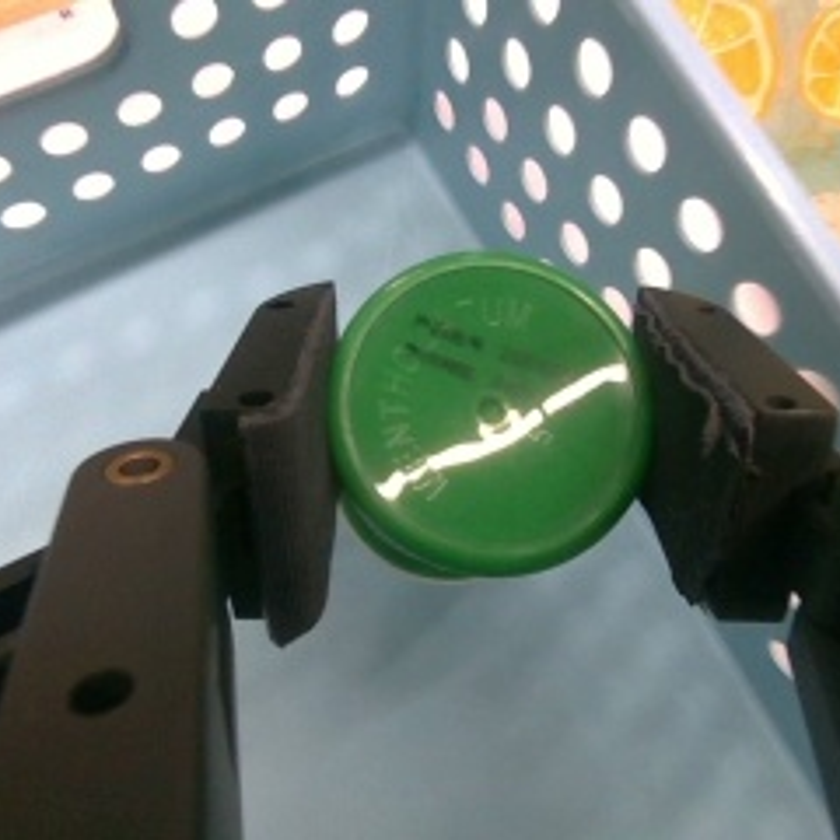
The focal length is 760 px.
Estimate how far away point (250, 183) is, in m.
0.18
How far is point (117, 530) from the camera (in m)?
0.07
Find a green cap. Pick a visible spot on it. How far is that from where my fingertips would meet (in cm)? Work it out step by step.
Where the fingertips would meet: pixel (467, 387), depth ~ 10.8 cm
Green cap: pixel (488, 376), depth ~ 9.0 cm
Forward = object depth - fingertip depth = 9.0 - 10.8 = -1.8 cm
Right of the fingertips ~ 0.2 cm
Down from the fingertips ~ -0.1 cm
Distance = sqrt(forward**2 + right**2 + down**2) = sqrt((-1.8)**2 + 0.2**2 + (-0.1)**2) = 1.8 cm
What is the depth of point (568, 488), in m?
0.09
